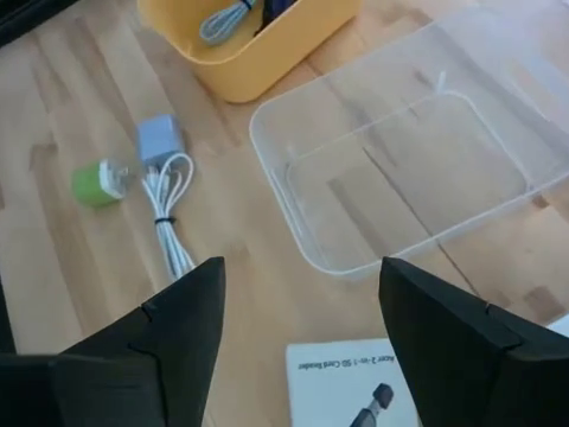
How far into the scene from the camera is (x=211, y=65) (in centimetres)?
31.0

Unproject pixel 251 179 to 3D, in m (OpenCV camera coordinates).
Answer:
(-0.030, -0.031, 0.354)

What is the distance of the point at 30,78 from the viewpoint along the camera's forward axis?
464 millimetres

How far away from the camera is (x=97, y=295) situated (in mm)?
343

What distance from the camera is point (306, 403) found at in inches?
10.57

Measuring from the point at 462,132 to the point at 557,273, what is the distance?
0.429ft

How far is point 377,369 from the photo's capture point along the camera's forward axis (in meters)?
0.27

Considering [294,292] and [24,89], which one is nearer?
[294,292]

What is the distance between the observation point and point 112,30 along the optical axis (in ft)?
1.52

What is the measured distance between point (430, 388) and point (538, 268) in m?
0.25

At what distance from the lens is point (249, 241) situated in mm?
334

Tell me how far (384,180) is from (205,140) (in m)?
0.18

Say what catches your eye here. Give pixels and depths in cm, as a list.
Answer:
- white printed booklet (352, 377): 26.9 cm

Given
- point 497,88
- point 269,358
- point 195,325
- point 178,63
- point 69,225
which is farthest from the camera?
point 178,63

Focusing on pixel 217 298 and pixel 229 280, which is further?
pixel 229 280

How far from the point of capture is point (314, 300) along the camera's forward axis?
0.31 m

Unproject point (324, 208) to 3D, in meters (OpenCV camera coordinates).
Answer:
(0.033, -0.005, 0.331)

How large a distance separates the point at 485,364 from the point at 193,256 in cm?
29.7
